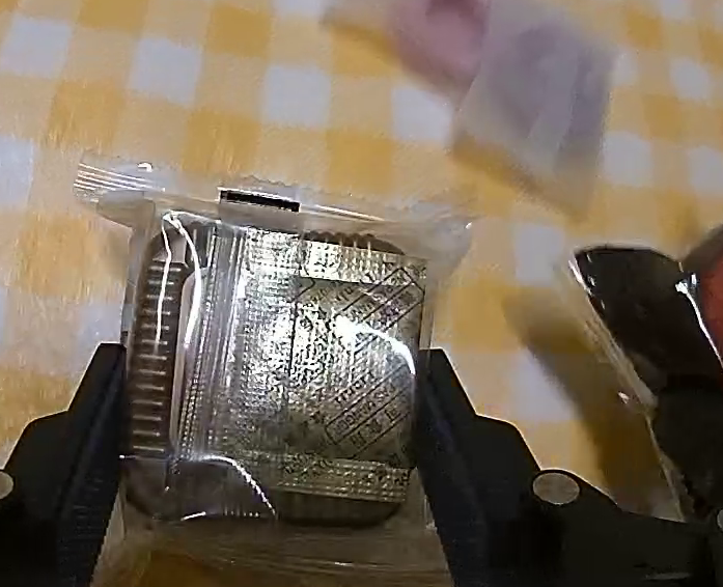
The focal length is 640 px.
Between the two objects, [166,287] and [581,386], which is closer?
[166,287]

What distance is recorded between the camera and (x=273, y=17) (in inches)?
5.95

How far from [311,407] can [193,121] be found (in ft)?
0.227

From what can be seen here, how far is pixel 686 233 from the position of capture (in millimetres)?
163

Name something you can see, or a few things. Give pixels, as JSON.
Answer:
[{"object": "clear-wrapped silver-gold snack pack", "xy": [279, 355]}]

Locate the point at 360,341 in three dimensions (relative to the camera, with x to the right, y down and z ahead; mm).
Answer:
(0, 9, 117)

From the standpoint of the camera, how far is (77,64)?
139 millimetres

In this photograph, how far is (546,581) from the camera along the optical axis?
74 mm

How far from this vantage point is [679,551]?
75 mm

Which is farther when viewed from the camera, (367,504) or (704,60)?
(704,60)

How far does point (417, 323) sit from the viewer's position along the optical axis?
12.1 cm

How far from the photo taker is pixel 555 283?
0.152 m

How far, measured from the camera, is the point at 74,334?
129 millimetres

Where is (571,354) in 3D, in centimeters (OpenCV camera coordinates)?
(4.9, 1.5, 15.1)

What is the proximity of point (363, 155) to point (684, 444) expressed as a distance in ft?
0.314

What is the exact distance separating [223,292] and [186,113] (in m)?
0.050

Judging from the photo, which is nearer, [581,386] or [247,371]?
[247,371]

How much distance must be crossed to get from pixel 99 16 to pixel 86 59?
0.013 m
